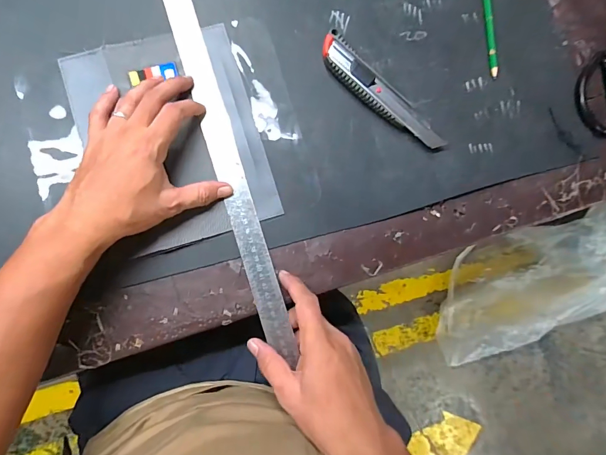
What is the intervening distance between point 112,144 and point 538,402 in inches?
59.79

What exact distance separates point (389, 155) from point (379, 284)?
33.73 inches

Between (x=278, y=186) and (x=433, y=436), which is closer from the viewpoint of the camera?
(x=278, y=186)

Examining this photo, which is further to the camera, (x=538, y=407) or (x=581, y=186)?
(x=538, y=407)

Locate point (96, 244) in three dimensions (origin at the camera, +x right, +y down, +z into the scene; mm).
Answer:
(-171, 14, 294)

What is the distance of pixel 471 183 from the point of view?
416 millimetres

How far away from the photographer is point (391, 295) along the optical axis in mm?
1211

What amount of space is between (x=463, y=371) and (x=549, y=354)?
1.004ft

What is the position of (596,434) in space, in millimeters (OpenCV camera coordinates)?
(1013, 711, 1321)

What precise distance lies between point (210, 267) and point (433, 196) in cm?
25.3

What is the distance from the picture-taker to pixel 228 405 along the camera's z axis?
0.34 meters

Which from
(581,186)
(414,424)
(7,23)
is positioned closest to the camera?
(7,23)

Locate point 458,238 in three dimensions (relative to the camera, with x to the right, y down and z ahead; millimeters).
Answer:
(173, 11, 411)

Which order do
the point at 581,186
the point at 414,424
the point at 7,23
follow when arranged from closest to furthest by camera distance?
the point at 7,23, the point at 581,186, the point at 414,424

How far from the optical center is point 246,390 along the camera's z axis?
0.39m

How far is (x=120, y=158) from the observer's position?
30.6cm

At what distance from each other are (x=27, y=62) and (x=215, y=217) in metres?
0.24

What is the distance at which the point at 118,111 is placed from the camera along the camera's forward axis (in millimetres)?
329

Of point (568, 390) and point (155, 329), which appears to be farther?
point (568, 390)

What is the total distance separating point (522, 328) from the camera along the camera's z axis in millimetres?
1116

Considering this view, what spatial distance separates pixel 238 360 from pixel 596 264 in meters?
1.14

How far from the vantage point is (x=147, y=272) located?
0.36 m

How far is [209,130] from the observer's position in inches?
14.80
